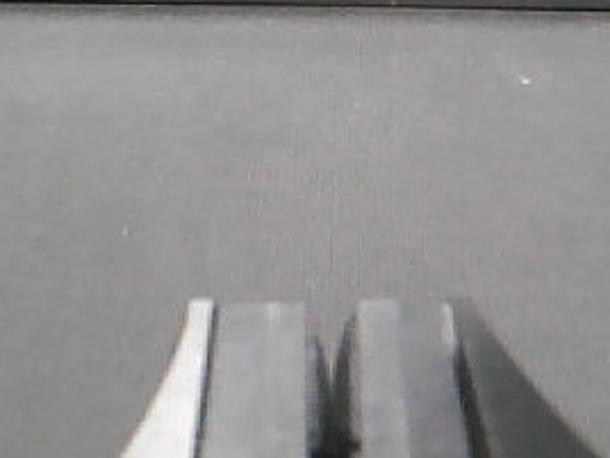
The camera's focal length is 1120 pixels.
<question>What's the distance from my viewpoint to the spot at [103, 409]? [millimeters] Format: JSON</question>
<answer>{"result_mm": 490}</answer>
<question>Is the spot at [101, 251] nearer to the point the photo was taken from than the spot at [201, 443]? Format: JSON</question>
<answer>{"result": false}</answer>
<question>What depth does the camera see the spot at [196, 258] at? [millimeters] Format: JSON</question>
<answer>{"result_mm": 599}</answer>
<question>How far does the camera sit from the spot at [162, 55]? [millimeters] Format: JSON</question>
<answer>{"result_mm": 869}</answer>
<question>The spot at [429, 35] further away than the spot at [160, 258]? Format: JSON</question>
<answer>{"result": true}</answer>
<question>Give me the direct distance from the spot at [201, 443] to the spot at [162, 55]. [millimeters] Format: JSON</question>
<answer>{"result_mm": 794}</answer>
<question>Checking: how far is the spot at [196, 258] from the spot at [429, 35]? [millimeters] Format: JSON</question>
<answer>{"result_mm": 393}</answer>
